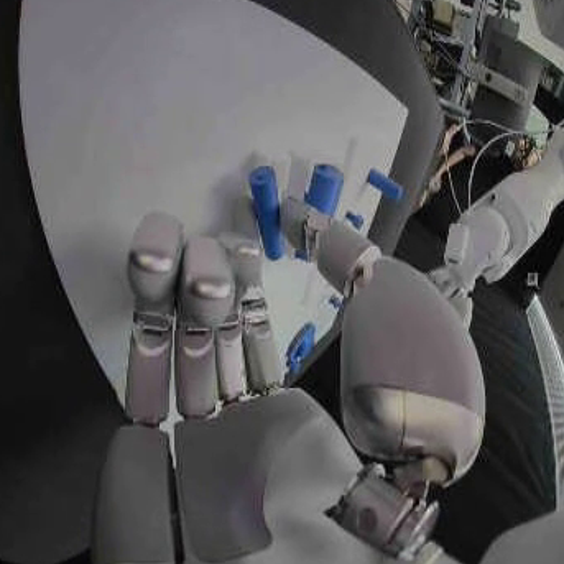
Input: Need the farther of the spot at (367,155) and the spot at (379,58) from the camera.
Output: the spot at (367,155)
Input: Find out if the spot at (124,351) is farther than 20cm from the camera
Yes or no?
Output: no
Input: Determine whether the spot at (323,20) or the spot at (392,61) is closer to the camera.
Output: the spot at (323,20)
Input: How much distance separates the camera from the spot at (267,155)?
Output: 12.7cm
